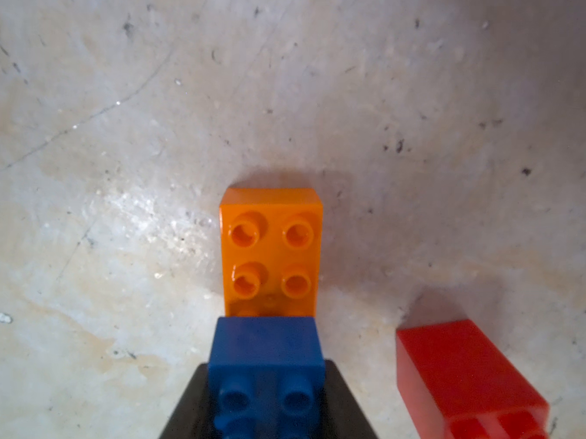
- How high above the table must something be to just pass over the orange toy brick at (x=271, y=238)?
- Around 0.9 inches
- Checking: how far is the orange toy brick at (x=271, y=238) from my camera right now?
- Around 3.5 inches
